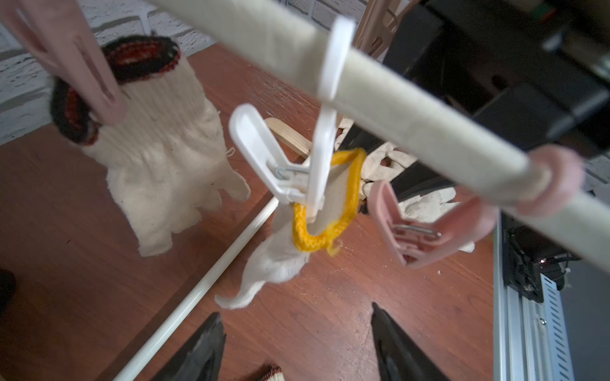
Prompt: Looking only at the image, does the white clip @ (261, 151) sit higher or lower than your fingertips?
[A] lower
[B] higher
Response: B

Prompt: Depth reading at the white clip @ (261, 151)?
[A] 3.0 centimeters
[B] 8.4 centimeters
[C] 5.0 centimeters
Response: B

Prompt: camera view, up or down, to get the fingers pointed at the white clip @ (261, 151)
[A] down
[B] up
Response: B

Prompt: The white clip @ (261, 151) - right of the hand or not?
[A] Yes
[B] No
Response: B

